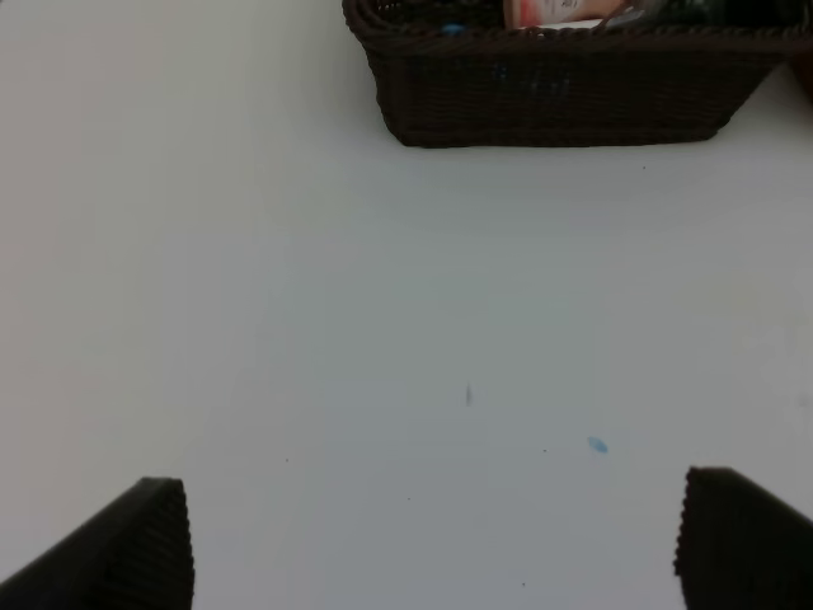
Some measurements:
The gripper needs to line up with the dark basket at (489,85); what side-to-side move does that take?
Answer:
Roughly 1.9 inches to the right for the dark basket at (489,85).
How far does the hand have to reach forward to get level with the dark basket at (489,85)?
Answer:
Approximately 15.7 inches.
